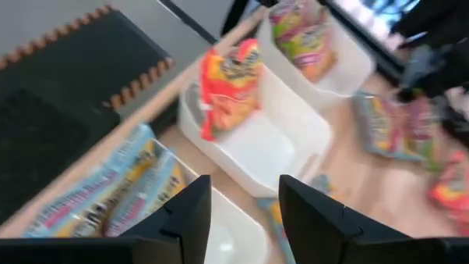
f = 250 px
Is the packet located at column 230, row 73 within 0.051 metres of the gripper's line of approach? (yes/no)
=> Yes
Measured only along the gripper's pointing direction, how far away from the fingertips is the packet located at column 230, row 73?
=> 23 centimetres
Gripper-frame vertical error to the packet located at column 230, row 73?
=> Up 3 centimetres
